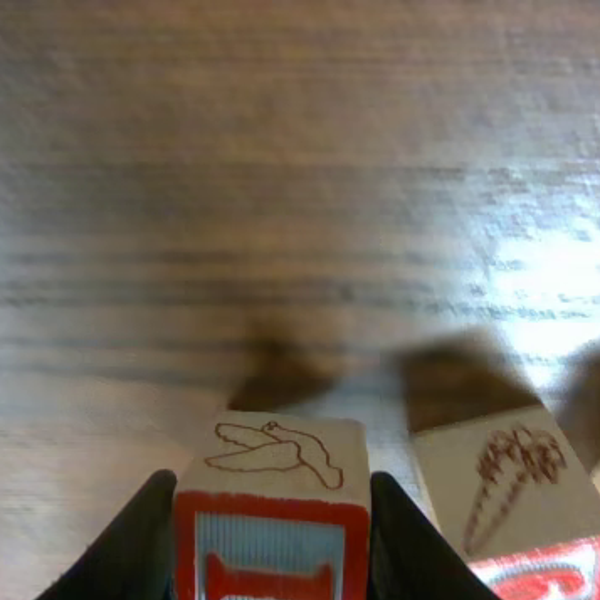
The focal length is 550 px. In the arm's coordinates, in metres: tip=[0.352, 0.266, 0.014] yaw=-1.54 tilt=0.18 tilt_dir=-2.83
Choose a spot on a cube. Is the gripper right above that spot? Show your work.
Cube: at (528, 523)
Spot straight below the gripper: (266, 500)
Error right in the image ≈ 0.048 m
Error up in the image ≈ -0.006 m
Image right, in the arm's axes = (cos(yaw), sin(yaw)) = (cos(-1.54), sin(-1.54)) = (0.031, -1.000)
Image up, in the arm's axes = (-sin(yaw), cos(yaw)) = (1.000, 0.031)
Move = error right * image right + error up * image up = 0.048 * (0.031, -1.000) + (-0.006) * (1.000, 0.031) = (-0.005, -0.048) m
Goal = tip + move = (0.352, 0.266) + (-0.005, -0.048) = (0.347, 0.218) m
Length of the move = sqrt((-0.005)^2 + (-0.048)^2) = 0.048 m
Lined up (within 0.02 m)? 0.048 >= 0.02, so no
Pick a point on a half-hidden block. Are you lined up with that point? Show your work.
Half-hidden block: at (269, 513)
Spot straight below the gripper: (266, 500)
Error right in the image ≈ 0.000 m
Error up in the image ≈ 0.014 m (measured parallel to the ground, though from here the point appears below the landing spot)
Image right, in the arm's axes = (cos(yaw), sin(yaw)) = (cos(-1.54), sin(-1.54)) = (0.031, -1.000)
Image up, in the arm's axes = (-sin(yaw), cos(yaw)) = (1.000, 0.031)
Move = error right * image right + error up * image up = 0.000 * (0.031, -1.000) + 0.014 * (1.000, 0.031) = (0.014, 0.000) m
Goal = tip + move = (0.352, 0.266) + (0.014, 0.000) = (0.366, 0.266) m
Length of the move = sqrt(0.014^2 + 0.000^2) = 0.014 m
Lined up (within 0.02 m)? 0.014 < 0.02, so yes
